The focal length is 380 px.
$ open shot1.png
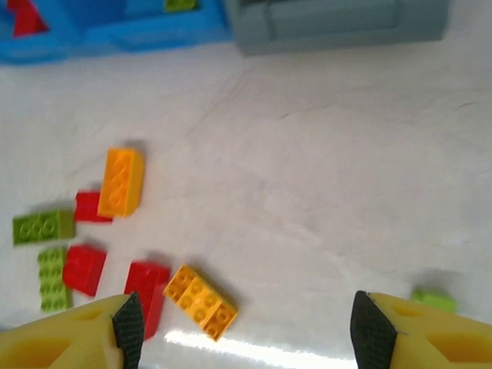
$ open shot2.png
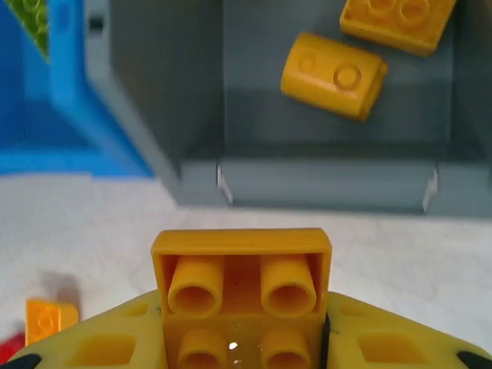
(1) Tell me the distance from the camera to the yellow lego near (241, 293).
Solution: 7.4 cm
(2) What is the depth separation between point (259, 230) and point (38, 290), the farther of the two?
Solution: 22.2 cm
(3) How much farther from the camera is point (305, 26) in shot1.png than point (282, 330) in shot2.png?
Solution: 20.2 cm
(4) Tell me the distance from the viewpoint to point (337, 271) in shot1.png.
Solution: 30.3 cm
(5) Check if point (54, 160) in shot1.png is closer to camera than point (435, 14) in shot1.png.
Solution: No
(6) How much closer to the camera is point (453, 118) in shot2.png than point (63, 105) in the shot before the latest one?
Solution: 21.4 cm
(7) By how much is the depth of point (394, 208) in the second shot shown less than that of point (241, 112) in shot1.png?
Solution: 16.8 cm
